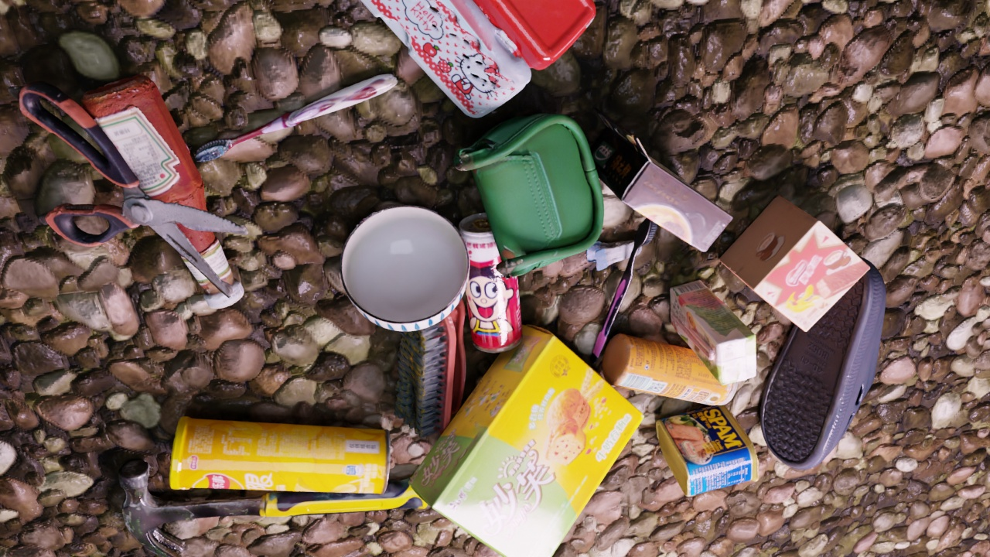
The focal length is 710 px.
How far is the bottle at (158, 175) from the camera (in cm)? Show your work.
Edges: (106, 84), (242, 296)
True size across the line of sight ~ 21.5 cm
Size in the image = sqrt((242 - 106)**2 + (296 - 84)**2) = 252 px
Distance from the camera = focal length * true size / size in the image = 710 * 21.5 / 252 = 60.6 cm
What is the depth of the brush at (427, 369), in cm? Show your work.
Edges: (462, 300), (423, 437)
True size across the line of sight ~ 14.6 cm
Size in the image = sqrt((462 - 423)**2 + (437 - 300)**2) = 142 px
Distance from the camera = focal length * true size / size in the image = 710 * 14.6 / 142 = 73.0 cm
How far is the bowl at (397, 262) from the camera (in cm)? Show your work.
Edges: (341, 270), (469, 270)
True size across the line of sight ~ 12.0 cm
Size in the image = 469 - 341 = 128 px
Distance from the camera = focal length * true size / size in the image = 710 * 12.0 / 128 = 66.6 cm
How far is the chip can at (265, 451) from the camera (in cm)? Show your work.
Edges: (171, 452), (389, 456)
True size across the line of sight ~ 22.7 cm
Size in the image = sqrt((389 - 171)**2 + (456 - 452)**2) = 218 px
Distance from the camera = focal length * true size / size in the image = 710 * 22.7 / 218 = 73.9 cm
